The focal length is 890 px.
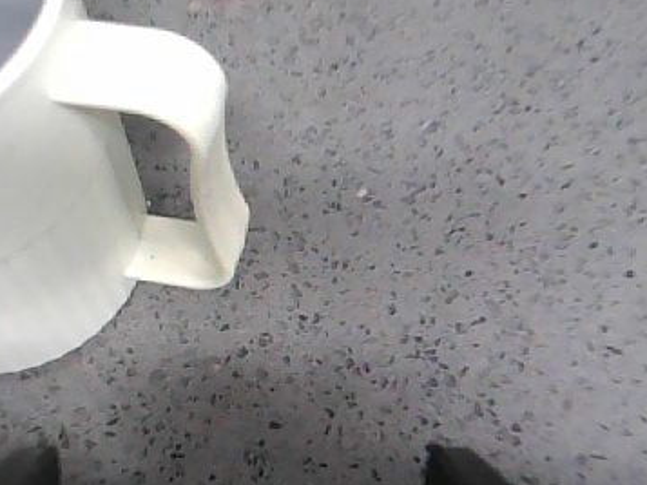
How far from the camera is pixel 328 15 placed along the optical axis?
27.7cm

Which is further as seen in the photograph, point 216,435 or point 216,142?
point 216,435

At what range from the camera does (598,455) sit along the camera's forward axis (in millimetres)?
208

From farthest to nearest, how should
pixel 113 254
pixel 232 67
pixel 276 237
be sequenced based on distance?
pixel 232 67 → pixel 276 237 → pixel 113 254

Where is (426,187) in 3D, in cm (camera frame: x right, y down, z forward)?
(2.8, -1.5, 24.6)

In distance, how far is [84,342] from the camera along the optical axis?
0.23 metres

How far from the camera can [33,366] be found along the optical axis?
8.68 inches

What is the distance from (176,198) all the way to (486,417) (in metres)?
0.10

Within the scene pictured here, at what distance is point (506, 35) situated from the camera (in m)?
0.27

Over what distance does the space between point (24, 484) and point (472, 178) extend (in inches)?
6.87

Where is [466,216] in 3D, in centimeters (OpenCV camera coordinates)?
(3.7, -0.7, 24.1)

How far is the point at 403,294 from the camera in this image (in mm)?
230

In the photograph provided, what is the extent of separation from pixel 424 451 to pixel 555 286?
0.06 metres

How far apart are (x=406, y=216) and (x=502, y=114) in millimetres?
42

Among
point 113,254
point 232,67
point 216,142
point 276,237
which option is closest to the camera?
point 216,142

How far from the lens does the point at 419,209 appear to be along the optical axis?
243 mm

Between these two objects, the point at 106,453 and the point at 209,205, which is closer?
the point at 209,205

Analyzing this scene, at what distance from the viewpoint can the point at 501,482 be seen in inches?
4.10

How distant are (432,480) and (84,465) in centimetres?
12.4

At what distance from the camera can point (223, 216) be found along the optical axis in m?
0.20

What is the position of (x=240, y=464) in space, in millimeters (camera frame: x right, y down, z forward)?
(-20, 53, 208)

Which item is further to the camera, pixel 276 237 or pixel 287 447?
pixel 276 237

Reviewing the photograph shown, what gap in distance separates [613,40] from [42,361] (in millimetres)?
183
